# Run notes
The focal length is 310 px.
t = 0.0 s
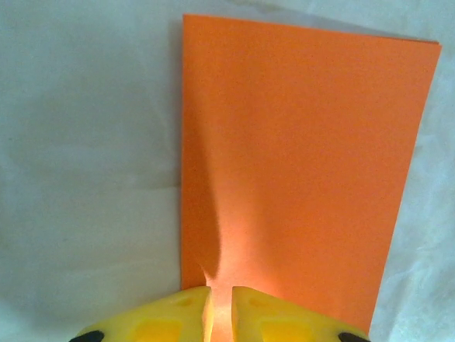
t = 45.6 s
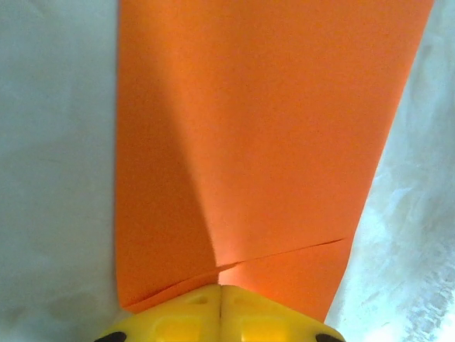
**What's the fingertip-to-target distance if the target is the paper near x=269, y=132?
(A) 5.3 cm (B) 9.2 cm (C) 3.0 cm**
(A) 5.3 cm

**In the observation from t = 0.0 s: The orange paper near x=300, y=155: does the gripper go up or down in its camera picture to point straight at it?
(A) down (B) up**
(B) up

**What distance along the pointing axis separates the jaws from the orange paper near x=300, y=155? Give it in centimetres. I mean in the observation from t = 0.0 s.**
1.8 cm

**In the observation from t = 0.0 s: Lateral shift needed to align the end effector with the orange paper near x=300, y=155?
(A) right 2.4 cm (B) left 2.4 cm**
(A) right 2.4 cm

